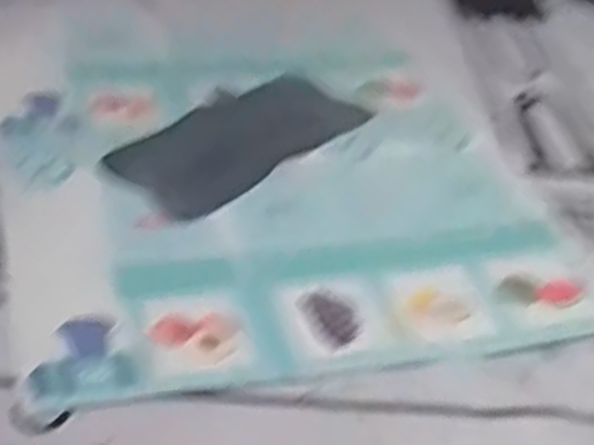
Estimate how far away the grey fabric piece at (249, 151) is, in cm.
67.9
